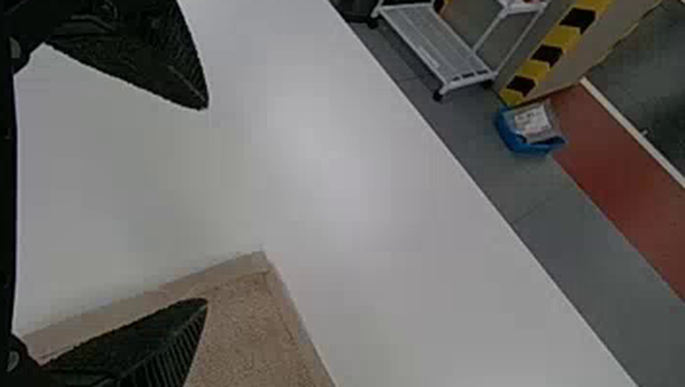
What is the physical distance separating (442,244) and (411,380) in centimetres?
12.6

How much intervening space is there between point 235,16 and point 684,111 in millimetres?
3618

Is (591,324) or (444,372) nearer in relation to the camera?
(444,372)

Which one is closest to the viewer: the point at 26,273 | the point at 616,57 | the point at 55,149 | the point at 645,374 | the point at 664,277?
the point at 26,273

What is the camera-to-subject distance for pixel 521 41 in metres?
1.89

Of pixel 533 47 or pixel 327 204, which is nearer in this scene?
pixel 327 204

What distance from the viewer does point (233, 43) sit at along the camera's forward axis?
431 millimetres

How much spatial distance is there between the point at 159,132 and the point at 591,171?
217.5 cm

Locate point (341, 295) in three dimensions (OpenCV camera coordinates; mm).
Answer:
(0, 77, 317)

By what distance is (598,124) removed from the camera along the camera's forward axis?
2320mm

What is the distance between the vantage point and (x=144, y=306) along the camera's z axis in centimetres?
26.6

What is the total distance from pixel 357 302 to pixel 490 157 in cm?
162.0

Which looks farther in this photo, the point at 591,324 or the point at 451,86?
the point at 451,86

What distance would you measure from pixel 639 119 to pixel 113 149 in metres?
3.08

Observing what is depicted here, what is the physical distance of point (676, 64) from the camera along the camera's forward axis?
344.2cm

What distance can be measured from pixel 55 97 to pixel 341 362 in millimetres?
291

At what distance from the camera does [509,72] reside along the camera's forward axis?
2.00 m

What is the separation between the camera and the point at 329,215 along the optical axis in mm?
354

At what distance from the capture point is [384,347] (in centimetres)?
30.4

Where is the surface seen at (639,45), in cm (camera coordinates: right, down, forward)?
(248.7, -124.1, 335.5)

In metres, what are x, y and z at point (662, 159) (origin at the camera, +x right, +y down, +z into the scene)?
(1.901, -0.202, 2.357)

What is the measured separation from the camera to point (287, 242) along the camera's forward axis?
327mm

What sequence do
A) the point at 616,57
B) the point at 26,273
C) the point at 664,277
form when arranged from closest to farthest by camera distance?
the point at 26,273 < the point at 664,277 < the point at 616,57
